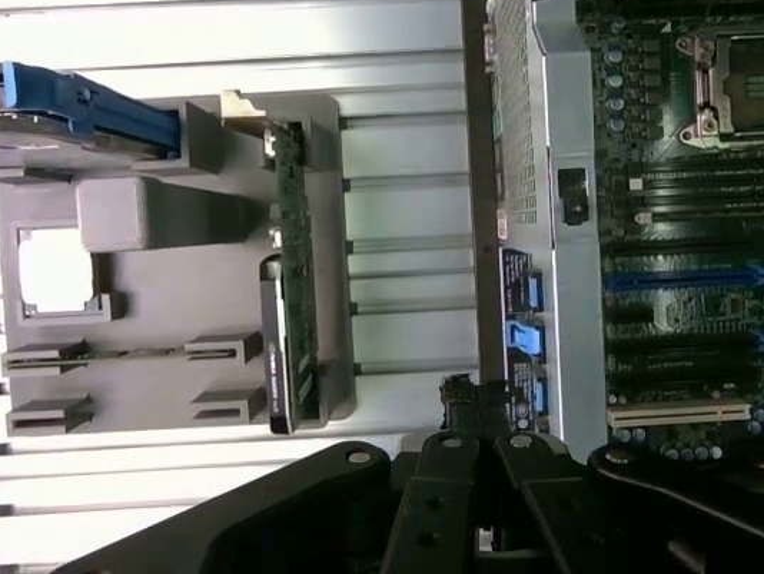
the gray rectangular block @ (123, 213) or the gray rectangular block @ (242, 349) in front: gray rectangular block @ (123, 213)
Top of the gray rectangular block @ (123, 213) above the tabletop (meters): 0.15
